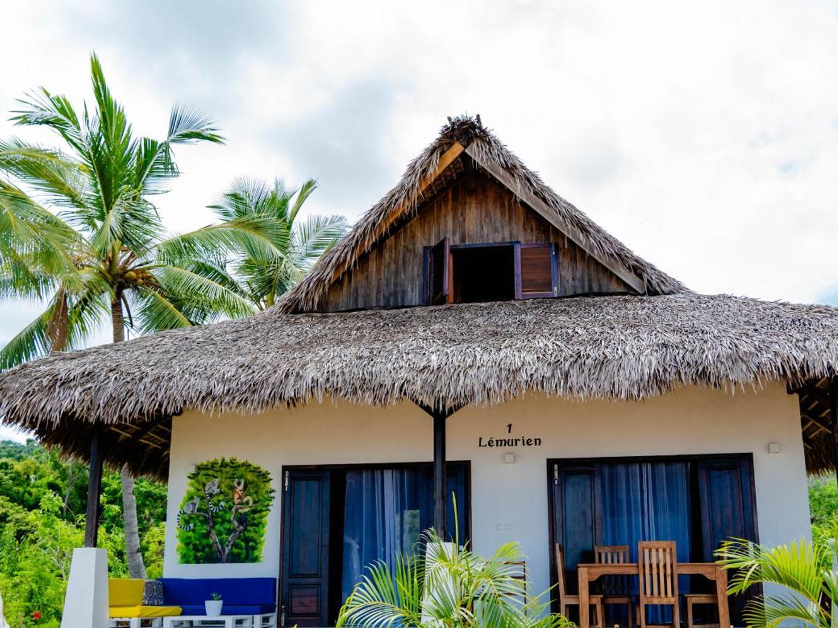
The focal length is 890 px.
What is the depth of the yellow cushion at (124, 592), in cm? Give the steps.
Endpoints: (108, 592), (144, 592)
Real size ≈ 32.6 cm
Size in the image = 144 − 108 = 36 px
Distance = focal length × real size / size in the image = 890 × 32.6 / 36 = 805.9 cm
